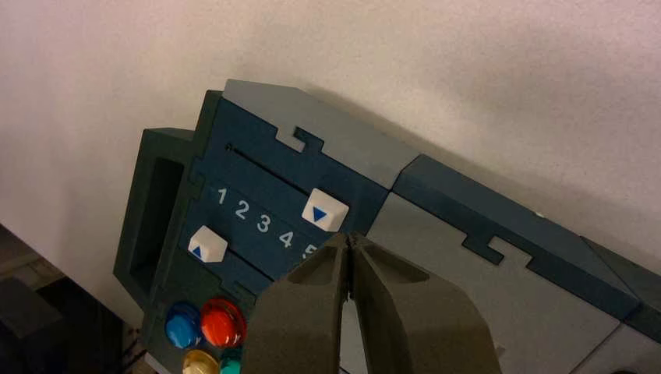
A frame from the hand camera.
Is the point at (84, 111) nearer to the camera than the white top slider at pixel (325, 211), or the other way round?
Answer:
the white top slider at pixel (325, 211)
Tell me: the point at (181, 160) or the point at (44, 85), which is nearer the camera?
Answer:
the point at (181, 160)
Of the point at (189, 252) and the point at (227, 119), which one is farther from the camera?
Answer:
the point at (189, 252)
